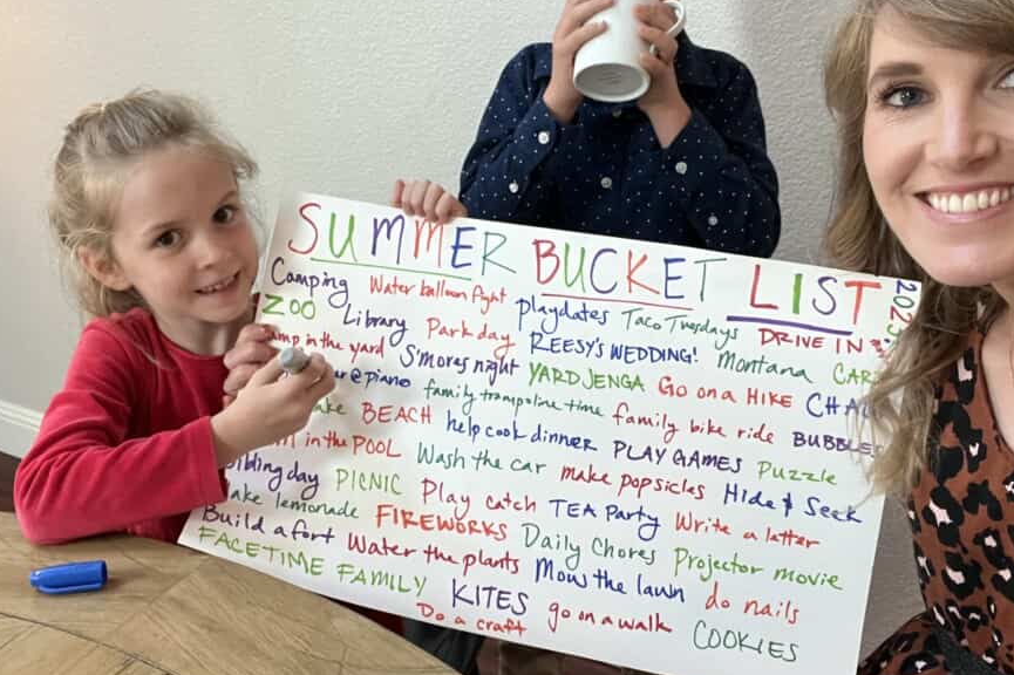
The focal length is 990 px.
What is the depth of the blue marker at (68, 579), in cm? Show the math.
Opposite edges: (29, 582), (108, 575)
Physical size parallel to the image plane ≈ 7.0 cm
Size in pixels = √((108 − 29)² + (582 − 575)²) = 79 px
Depth = focal length × physical size / size in pixels = 990 × 7.0 / 79 = 87.7 cm
